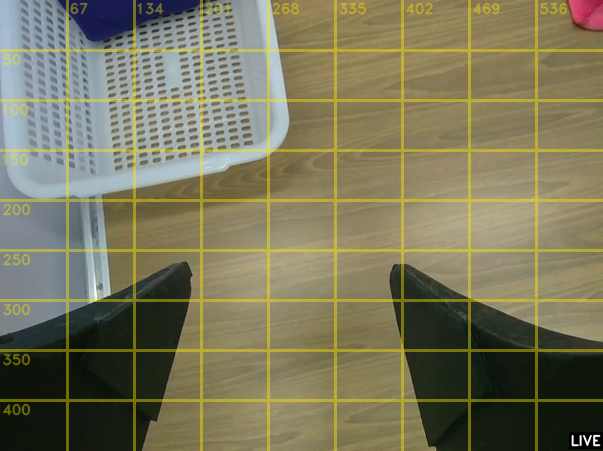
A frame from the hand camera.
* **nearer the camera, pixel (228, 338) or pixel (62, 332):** pixel (62, 332)
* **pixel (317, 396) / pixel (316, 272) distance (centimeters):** 13.1
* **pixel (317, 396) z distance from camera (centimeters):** 39.1
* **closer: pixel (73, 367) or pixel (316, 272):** pixel (73, 367)
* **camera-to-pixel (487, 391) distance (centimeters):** 7.4
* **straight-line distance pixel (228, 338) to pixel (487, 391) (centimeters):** 36.2
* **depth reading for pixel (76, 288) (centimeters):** 42.5
